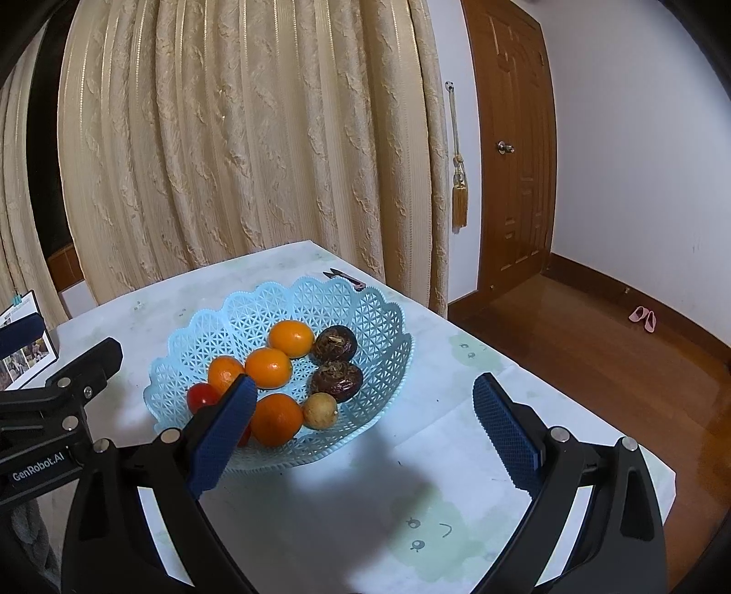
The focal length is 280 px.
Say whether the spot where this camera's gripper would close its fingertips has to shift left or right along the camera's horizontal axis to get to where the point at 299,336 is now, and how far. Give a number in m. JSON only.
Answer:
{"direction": "left", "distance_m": 0.058}

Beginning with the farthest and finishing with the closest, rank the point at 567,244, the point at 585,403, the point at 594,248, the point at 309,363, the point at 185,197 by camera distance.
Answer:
the point at 567,244
the point at 594,248
the point at 585,403
the point at 185,197
the point at 309,363

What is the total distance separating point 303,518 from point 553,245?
96.49 inches

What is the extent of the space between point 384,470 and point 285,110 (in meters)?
0.851

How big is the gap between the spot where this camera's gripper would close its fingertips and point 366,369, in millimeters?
98

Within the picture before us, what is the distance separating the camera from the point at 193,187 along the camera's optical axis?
628mm

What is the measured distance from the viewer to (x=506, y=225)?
1464 mm

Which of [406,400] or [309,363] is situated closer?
[406,400]

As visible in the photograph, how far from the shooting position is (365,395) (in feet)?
0.659

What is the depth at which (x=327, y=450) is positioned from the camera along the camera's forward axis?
0.120 m

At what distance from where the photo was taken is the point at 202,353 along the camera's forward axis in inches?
9.24

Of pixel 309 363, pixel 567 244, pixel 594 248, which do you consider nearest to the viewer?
pixel 309 363

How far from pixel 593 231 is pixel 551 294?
0.621 meters

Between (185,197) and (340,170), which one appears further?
(340,170)

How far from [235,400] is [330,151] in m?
0.791

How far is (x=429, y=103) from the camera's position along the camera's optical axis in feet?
2.414

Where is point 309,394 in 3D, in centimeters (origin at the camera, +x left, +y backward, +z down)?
(4.4, -21.9, 7.7)

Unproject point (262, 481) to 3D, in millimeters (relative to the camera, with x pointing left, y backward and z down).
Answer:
(68, -152, 123)

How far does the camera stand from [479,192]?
1240 mm

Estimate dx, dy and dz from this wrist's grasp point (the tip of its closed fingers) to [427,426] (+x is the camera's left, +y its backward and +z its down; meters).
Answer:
(-0.046, -0.054, 0.055)

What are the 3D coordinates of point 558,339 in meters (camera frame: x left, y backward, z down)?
(-1.117, -1.308, 0.225)

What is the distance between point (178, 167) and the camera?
19.50 inches

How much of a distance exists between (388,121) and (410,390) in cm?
82.9

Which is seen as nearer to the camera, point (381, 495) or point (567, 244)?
point (381, 495)

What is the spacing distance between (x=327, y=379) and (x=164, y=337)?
10.67 inches

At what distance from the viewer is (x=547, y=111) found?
4.376 ft

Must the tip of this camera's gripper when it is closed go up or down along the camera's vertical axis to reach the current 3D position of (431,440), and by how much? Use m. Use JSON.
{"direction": "down", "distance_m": 0.060}
